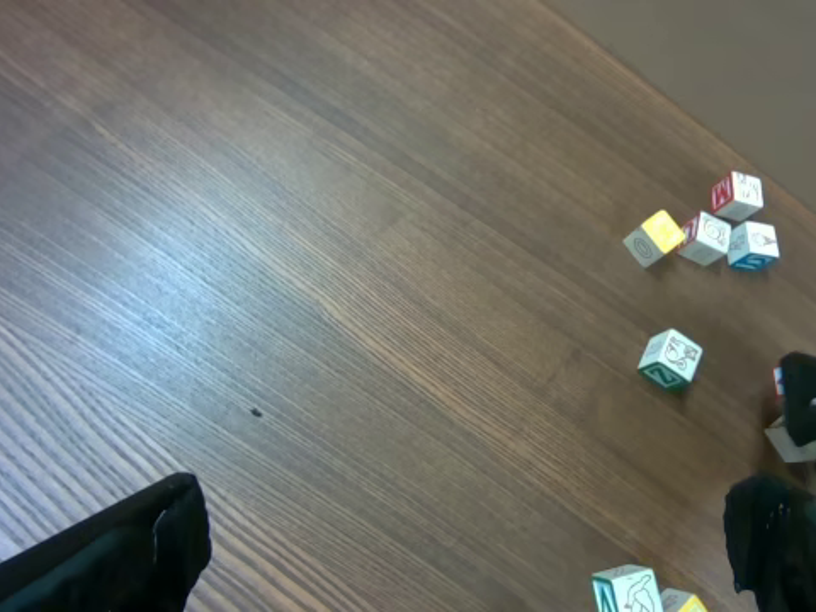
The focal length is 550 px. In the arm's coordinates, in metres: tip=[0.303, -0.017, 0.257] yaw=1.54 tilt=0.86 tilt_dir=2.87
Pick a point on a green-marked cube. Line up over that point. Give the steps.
Green-marked cube: pixel (674, 354)
Where the gripper would land: (353, 516)
Gap right in the picture ≈ 0.218 m
Gap up in the picture ≈ 0.115 m
Picture right, in the arm's axes = (cos(yaw), sin(yaw)) = (cos(1.54), sin(1.54)) = (0.031, 1.000)
Picture up, in the arm's axes = (-sin(yaw), cos(yaw)) = (-1.000, 0.031)
Move = gap right × picture right + gap up × picture up = 0.218 × (0.031, 1.000) + 0.115 × (-1.000, 0.031) = (-0.108, 0.222) m
New position = tip + move = (0.303, -0.017) + (-0.108, 0.222) = (0.195, 0.205) m
Length of the move = √((-0.108)² + 0.222²) = 0.247 m
Lined up before moving (within 0.02 m)? 0.247 ≥ 0.02, so no
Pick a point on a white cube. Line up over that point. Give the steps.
White cube: pixel (624, 585)
Where the gripper would land: (353, 516)
Gap right in the picture ≈ 0.164 m
Gap up in the picture ≈ -0.038 m
Picture right, in the arm's axes = (cos(yaw), sin(yaw)) = (cos(1.54), sin(1.54)) = (0.031, 1.000)
Picture up, in the arm's axes = (-sin(yaw), cos(yaw)) = (-1.000, 0.031)
Move = gap right × picture right + gap up × picture up = 0.164 × (0.031, 1.000) + (-0.038) × (-1.000, 0.031) = (0.043, 0.163) m
New position = tip + move = (0.303, -0.017) + (0.043, 0.163) = (0.346, 0.146) m
Length of the move = √(0.043² + 0.163²) = 0.169 m
Lined up before moving (within 0.02 m)? 0.169 ≥ 0.02, so no
